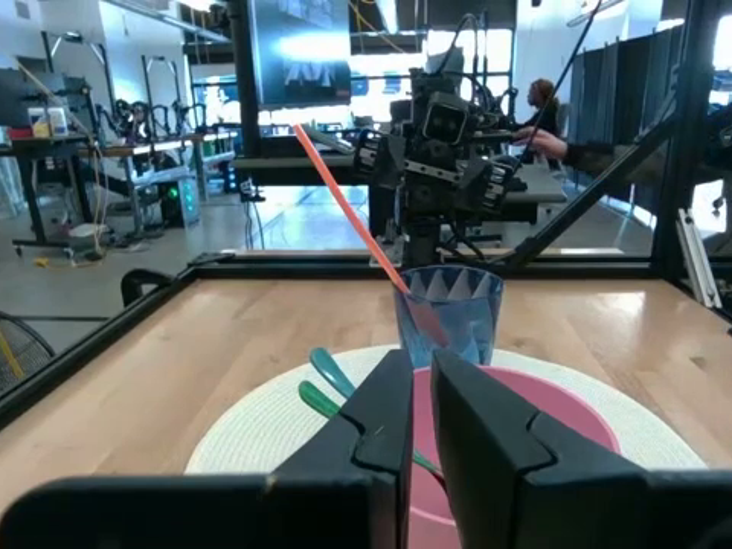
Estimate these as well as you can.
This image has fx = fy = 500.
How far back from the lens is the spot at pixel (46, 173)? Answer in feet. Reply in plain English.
It's roughly 16 feet from the lens.
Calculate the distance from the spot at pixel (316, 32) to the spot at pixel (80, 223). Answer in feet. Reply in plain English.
Estimated: 14 feet.
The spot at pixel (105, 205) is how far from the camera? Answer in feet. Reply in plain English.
Approximately 16 feet.
